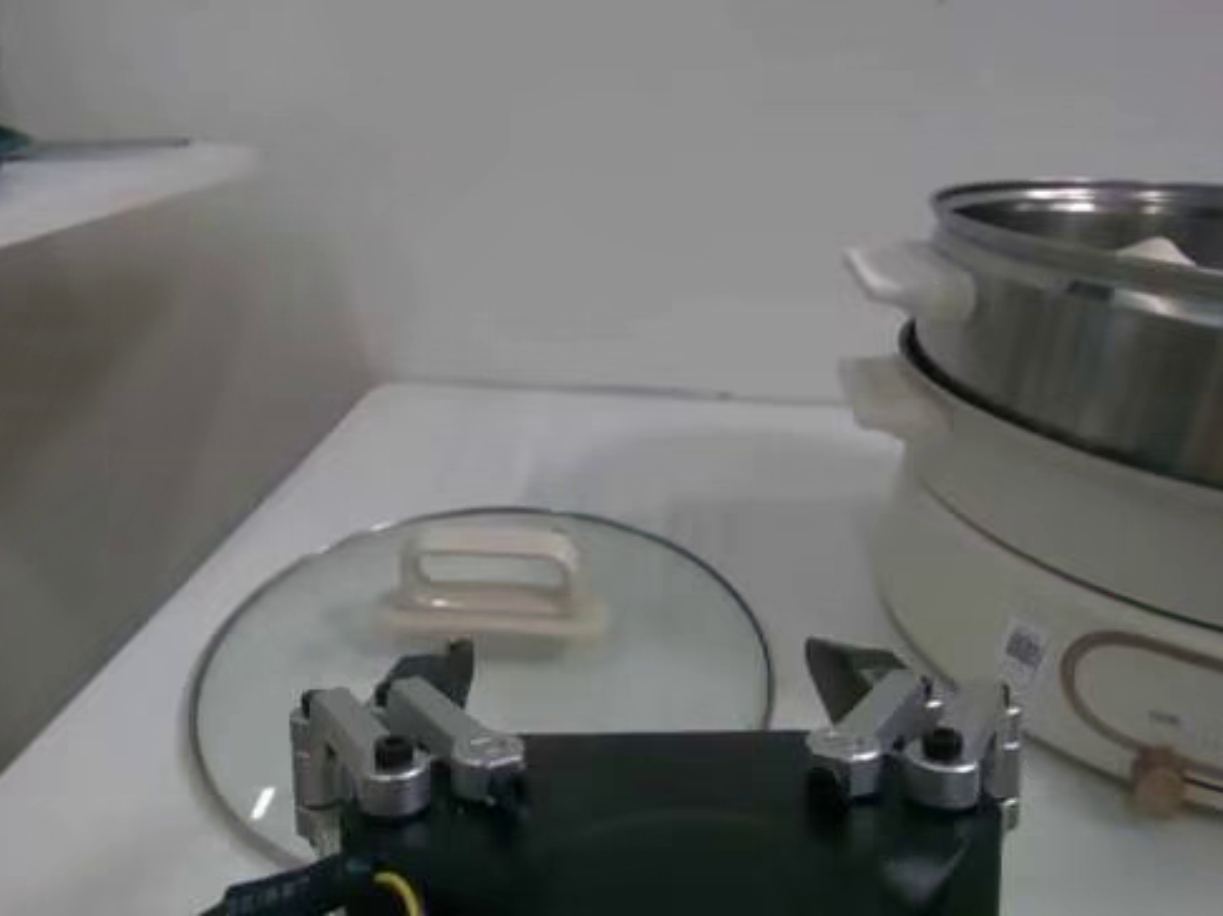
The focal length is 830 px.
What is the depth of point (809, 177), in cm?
66.6
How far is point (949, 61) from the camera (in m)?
0.621
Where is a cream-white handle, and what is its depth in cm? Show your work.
Pixel: (907, 278)
Edge pixels: (859, 281), (972, 281)
Apparent size = 972 - 859 = 113 px
True size ≈ 4.6 cm
Depth = focal length · true size / apparent size = 830 · 4.6 / 113 = 33.8 cm
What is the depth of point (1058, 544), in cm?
33.4
